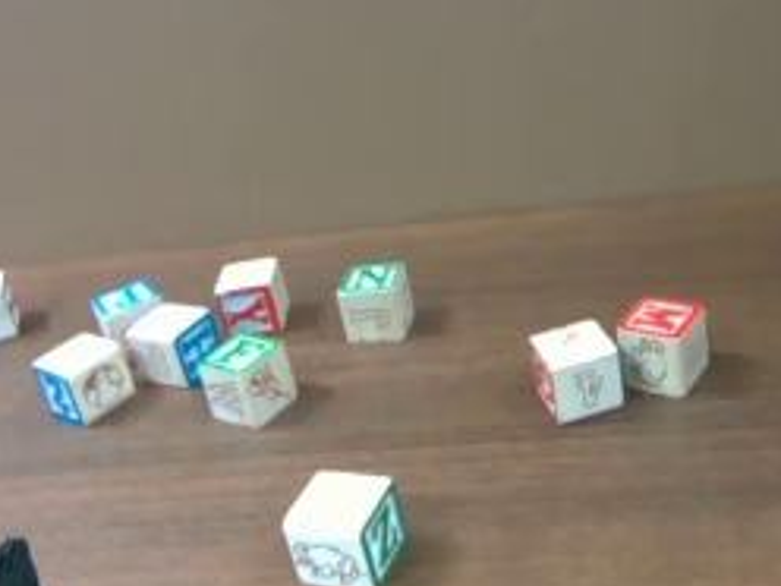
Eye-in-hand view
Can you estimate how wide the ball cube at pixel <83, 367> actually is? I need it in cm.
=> 3.9 cm
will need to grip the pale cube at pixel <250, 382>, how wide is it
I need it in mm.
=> 40 mm
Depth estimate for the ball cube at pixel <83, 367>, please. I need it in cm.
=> 47.6 cm
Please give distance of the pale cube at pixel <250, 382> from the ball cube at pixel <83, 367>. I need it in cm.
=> 8.8 cm
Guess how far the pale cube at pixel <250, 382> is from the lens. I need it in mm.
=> 453 mm
